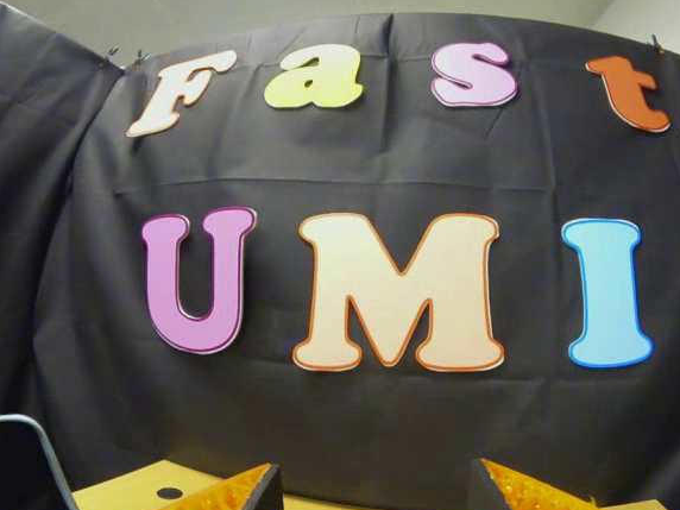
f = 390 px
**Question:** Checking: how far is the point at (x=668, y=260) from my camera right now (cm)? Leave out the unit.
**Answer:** 54.5

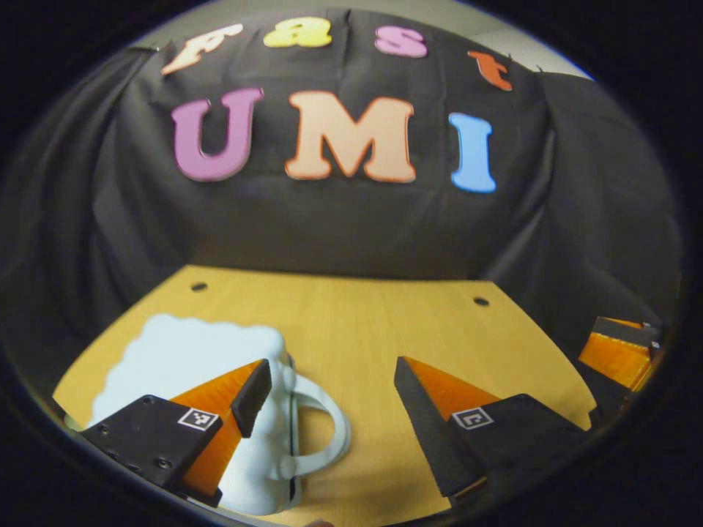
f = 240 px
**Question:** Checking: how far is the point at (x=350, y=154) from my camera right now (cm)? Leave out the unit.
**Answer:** 53.2

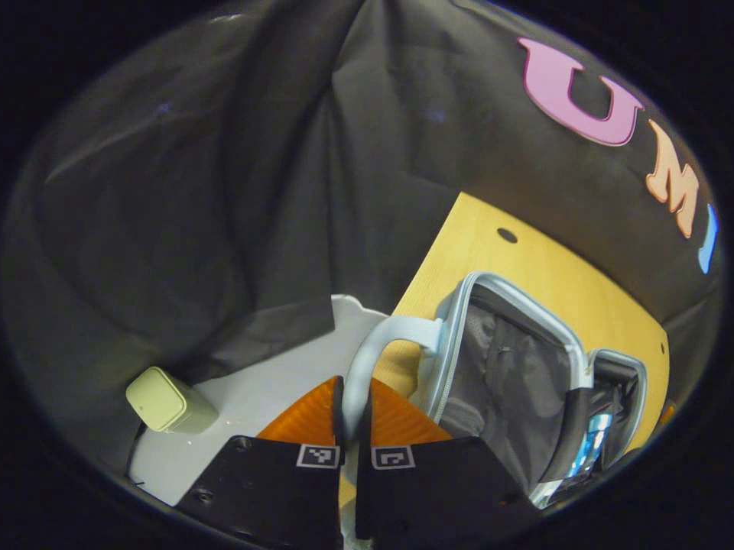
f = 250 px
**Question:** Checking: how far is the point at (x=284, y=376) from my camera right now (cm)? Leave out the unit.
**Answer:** 71.7

